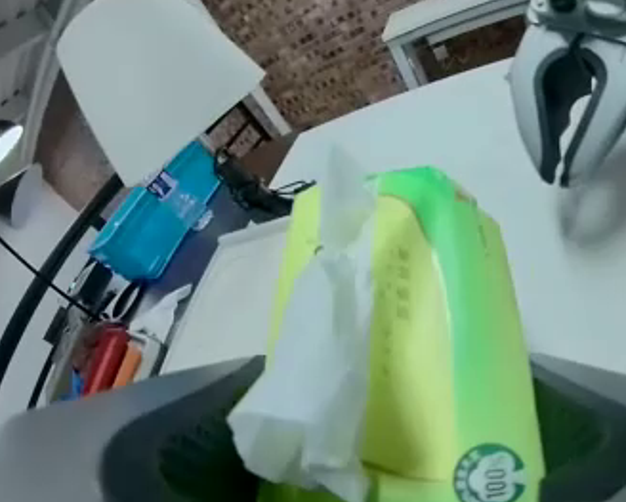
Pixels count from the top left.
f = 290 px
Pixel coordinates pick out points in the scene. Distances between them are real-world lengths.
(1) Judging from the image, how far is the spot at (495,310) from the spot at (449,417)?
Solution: That's roughly 3.8 cm.
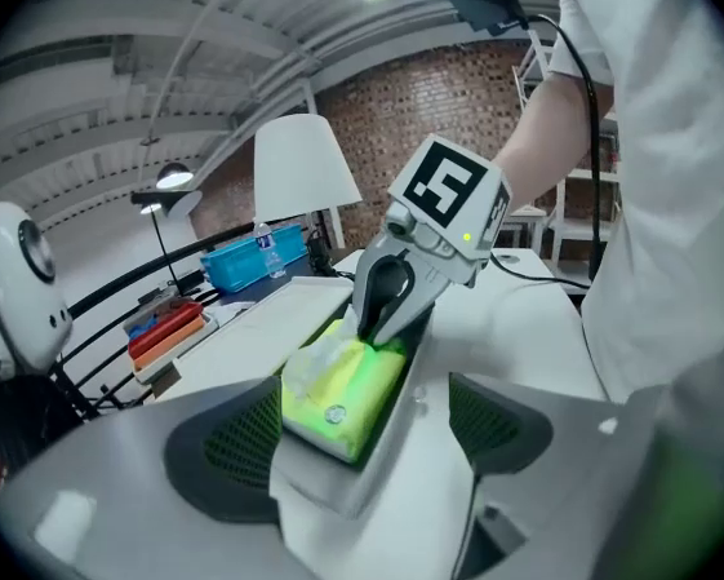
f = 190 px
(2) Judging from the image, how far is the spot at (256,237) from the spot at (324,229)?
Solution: That's roughly 212.2 cm.
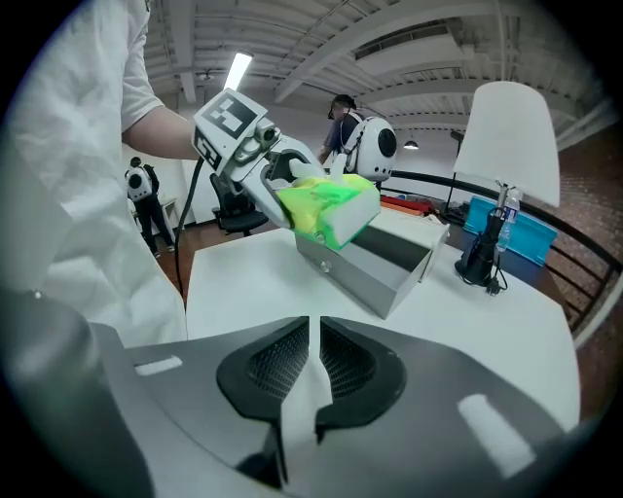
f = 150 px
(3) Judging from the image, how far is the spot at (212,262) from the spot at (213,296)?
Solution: That's roughly 11.7 cm.
